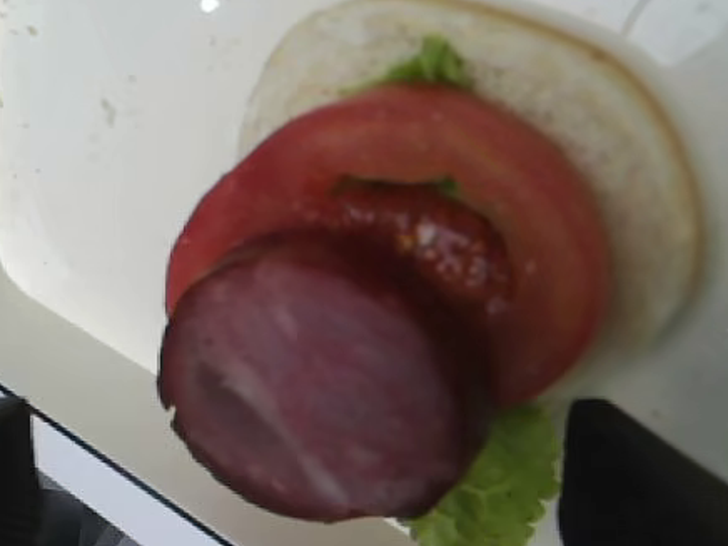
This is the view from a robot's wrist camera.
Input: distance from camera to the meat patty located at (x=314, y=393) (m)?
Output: Maybe 0.136 m.
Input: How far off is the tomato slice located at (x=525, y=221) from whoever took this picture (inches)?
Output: Its depth is about 4.9 in.
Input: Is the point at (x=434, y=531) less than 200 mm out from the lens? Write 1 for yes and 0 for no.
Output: 1
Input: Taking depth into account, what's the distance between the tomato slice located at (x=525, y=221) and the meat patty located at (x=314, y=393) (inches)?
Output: About 1.7 in, straight-line.
